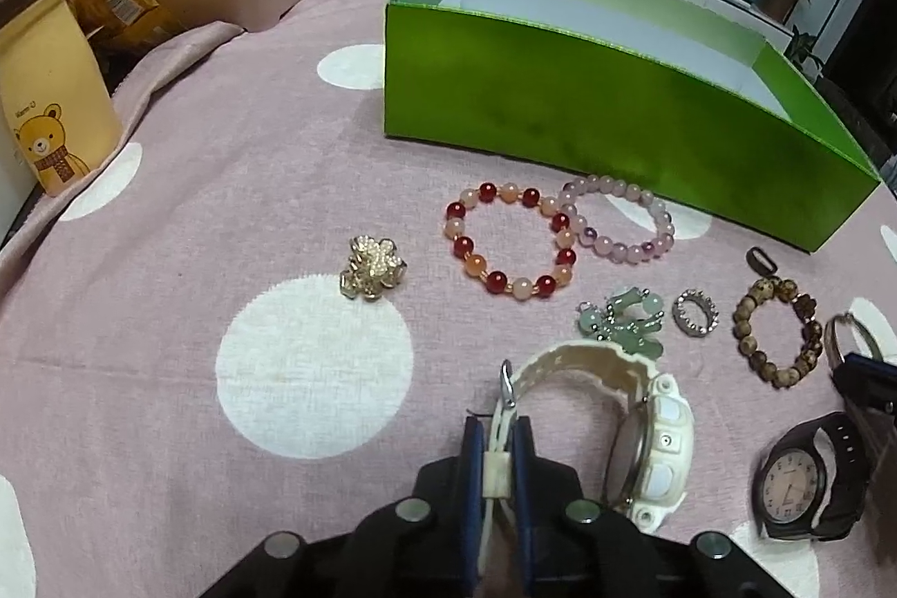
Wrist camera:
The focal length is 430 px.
With the gripper fingers opening to 0.4 inches, is the gold brooch narrow enough to fit between them? Yes or no?

No

To reach the gold brooch, which way would the white watch need to slide across the image, right or left?

Left

To reach the gold brooch, which is stationary, would the white watch move closer to the camera or farther from the camera?

Farther

For the open green box at (598,110) to reach the white watch, which vertical direction in the image does it need to move?

Down

